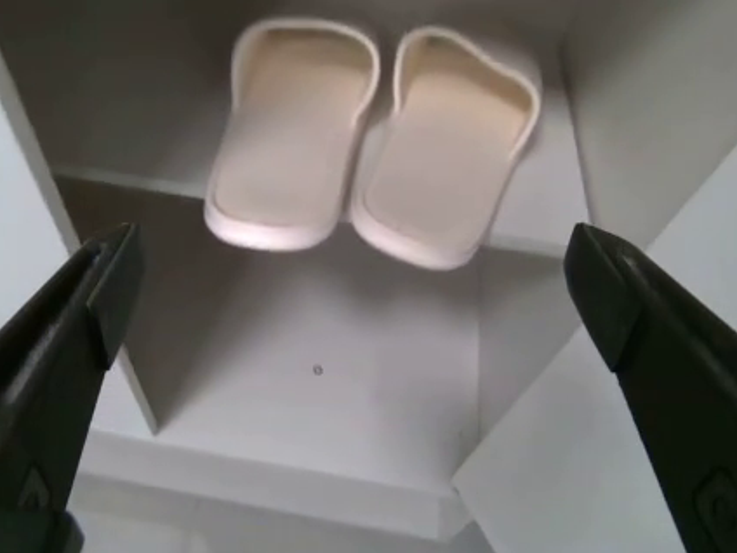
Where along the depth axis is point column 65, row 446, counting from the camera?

8.5 cm

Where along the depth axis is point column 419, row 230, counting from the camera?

26.2 cm

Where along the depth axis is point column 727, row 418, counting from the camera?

8.1 cm

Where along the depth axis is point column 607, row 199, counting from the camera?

28.6 cm

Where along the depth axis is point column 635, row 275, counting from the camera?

10.6 cm

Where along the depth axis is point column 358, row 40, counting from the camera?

31.0 cm

